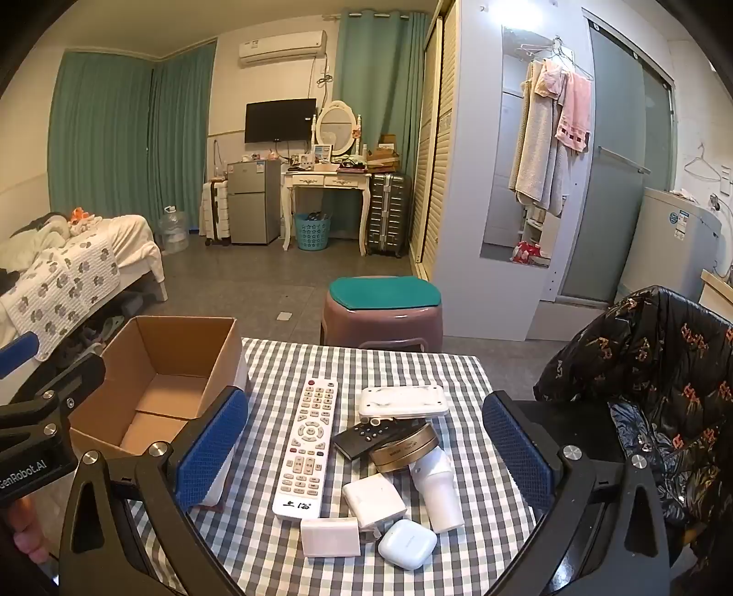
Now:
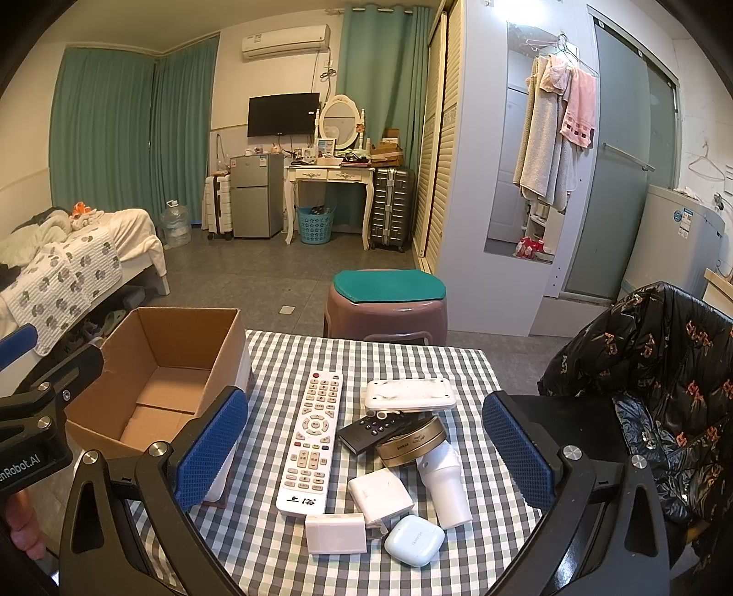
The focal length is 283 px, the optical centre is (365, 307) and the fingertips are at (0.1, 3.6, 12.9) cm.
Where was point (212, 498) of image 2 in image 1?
[210, 502]
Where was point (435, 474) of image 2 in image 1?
[428, 479]
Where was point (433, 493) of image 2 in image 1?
[425, 498]
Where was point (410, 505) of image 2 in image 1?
[403, 509]
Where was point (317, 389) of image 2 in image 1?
[312, 396]
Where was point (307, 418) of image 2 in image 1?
[302, 425]
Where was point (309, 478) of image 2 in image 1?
[305, 483]
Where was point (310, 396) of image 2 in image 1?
[306, 403]
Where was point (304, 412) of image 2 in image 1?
[299, 419]
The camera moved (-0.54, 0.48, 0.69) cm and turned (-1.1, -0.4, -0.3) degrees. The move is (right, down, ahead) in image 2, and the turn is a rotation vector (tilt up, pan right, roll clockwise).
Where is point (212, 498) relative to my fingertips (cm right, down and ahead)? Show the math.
Same point in image 1: (210, 502)
Lens distortion: too large to triangulate
Estimated depth: about 20.1 cm
Right of the camera: about -15.2 cm
Down from the camera: about 18.9 cm
From the fingertips = (right, down, depth) - fingertips = (-15.2, 18.9, 20.1) - (0.1, 3.6, 12.9) = (-15.3, 15.3, 7.2) cm
Would closing now pinch that exact spot? no
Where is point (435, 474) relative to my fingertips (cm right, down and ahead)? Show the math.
Same point in image 1: (428, 479)
Lens distortion: too large to triangulate
Estimated depth: about 24.3 cm
Right of the camera: about 7.0 cm
Down from the camera: about 16.8 cm
From the fingertips = (right, down, depth) - fingertips = (7.0, 16.8, 24.3) - (0.1, 3.6, 12.9) = (6.9, 13.2, 11.4) cm
Would closing now pinch that exact spot? no
